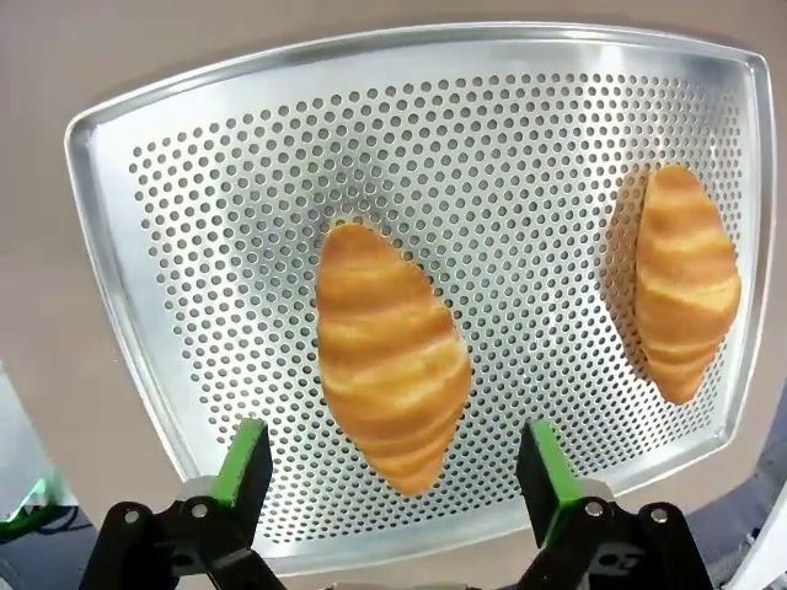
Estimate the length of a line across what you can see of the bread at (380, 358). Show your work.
Physical size ≈ 6.2 cm
Endpoints: (322, 385), (453, 326)
Size in pixels = sqrt((453 - 322)^2 + (385 - 326)^2) = 144 px
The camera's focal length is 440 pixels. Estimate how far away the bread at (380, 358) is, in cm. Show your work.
Distance = focal length * physical size / size in pixels = 440 * 6.2 / 144 = 18.9 cm
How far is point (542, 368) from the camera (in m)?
0.24
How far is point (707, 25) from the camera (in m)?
0.18
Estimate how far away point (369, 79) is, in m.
0.18
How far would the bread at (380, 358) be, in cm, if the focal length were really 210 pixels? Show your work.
Distance = focal length * physical size / size in pixels = 210 * 6.2 / 144 = 9.0 cm
